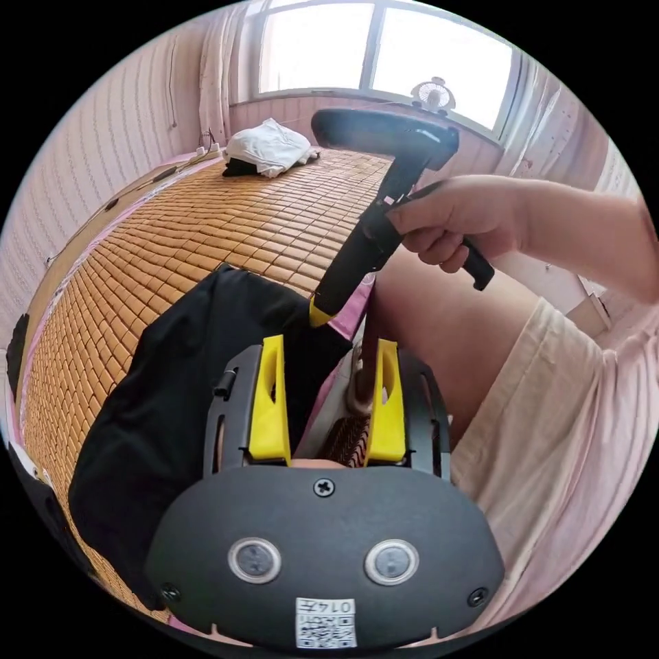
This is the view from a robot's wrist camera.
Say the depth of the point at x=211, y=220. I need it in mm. 342
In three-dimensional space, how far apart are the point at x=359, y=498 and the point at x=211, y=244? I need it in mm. 417
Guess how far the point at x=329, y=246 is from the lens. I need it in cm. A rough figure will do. 32
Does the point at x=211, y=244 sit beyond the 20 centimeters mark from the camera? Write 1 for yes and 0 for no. 1
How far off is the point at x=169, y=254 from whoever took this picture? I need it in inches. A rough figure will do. 11
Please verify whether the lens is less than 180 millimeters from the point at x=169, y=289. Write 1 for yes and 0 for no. 0
